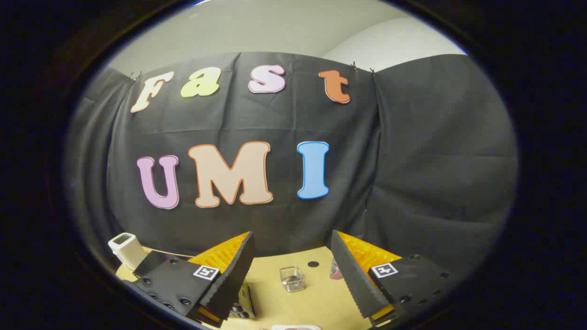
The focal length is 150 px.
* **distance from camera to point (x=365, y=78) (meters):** 0.816
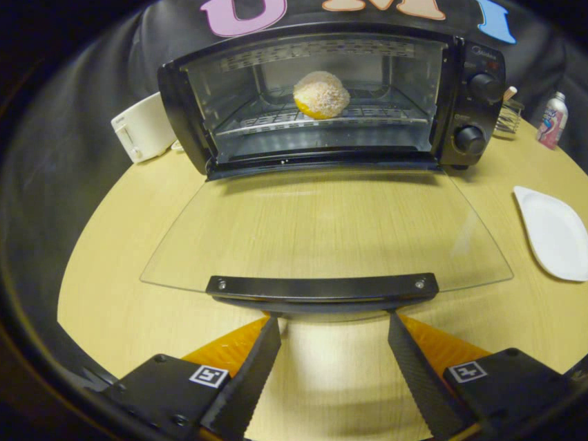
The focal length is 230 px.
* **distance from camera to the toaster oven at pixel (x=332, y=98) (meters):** 0.177
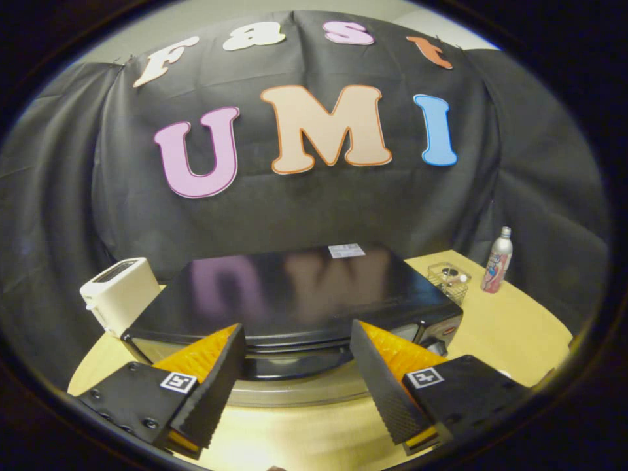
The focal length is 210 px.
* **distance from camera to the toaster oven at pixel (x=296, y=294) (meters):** 0.195
